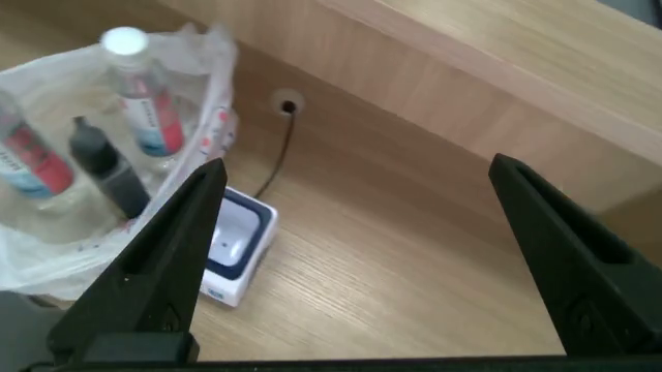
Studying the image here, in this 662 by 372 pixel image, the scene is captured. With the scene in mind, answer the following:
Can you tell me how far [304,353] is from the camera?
0.373 metres

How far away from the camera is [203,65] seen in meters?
0.460

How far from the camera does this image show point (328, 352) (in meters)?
0.376
